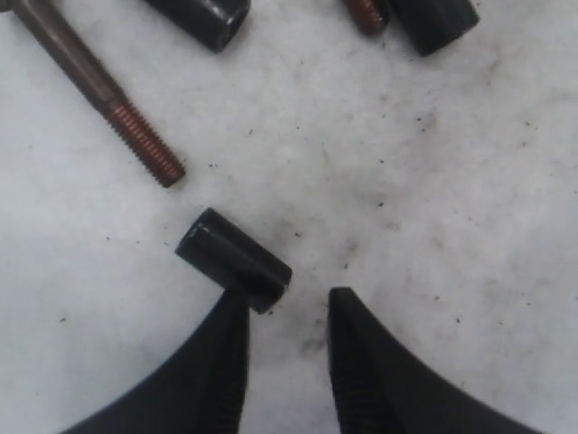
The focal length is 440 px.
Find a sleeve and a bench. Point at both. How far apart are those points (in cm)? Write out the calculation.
Sleeve: at (233, 259), depth ≈ 13.2 cm
Bench: at (434, 182), depth ≈ 14.2 cm
Gap in the image plane ≈ 6.7 cm
Depth gap = 14.2 - 13.2 = 1.0 cm
Total distance = √(gap in the image plane² + depth gap²) = √(6.7² + 1.0²) = 6.8 cm
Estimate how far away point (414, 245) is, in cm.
14.7
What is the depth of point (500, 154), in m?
0.140
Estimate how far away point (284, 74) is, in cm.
13.3
